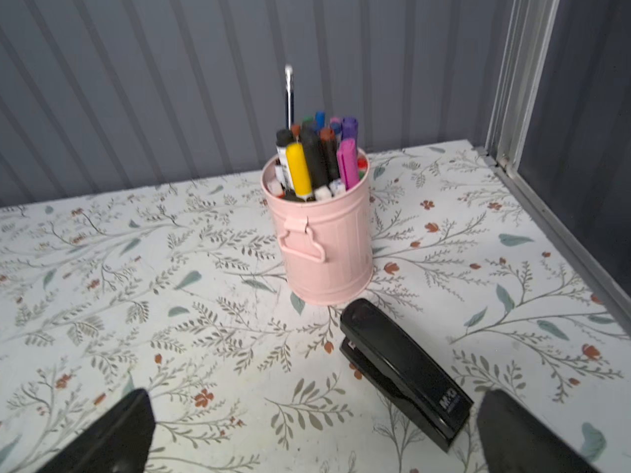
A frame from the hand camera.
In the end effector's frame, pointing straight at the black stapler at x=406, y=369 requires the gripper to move down.
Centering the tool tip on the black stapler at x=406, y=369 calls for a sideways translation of 5 centimeters right.
